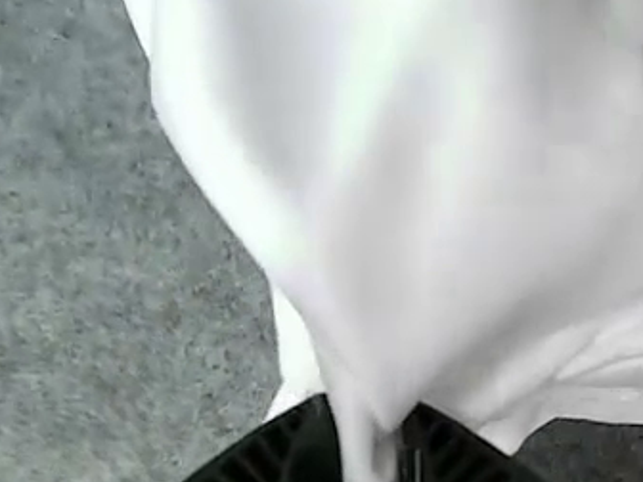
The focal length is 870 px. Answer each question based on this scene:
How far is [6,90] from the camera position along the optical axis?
0.715ft

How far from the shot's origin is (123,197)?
221 mm

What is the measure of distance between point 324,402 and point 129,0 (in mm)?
104

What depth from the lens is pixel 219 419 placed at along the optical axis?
0.230m

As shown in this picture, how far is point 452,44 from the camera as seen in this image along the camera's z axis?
15.6 centimetres

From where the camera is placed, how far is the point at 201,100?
15.5 cm

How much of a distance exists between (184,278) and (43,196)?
39 millimetres

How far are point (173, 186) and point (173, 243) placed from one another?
0.047ft

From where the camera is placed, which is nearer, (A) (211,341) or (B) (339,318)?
(B) (339,318)

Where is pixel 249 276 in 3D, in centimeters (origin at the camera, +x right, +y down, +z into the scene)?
(-1.8, 0.9, 22.2)

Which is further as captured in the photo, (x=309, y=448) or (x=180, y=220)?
(x=180, y=220)

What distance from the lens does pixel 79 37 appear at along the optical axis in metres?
0.214

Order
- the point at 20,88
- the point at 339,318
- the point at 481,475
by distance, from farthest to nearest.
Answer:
1. the point at 20,88
2. the point at 339,318
3. the point at 481,475

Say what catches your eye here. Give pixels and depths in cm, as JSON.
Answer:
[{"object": "cloth", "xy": [485, 127], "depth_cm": 15.7}]

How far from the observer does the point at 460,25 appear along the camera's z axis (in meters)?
0.156

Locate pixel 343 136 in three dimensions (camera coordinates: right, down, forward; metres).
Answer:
(0.004, -0.018, 0.156)

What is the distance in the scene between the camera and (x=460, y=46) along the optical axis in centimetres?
15.6
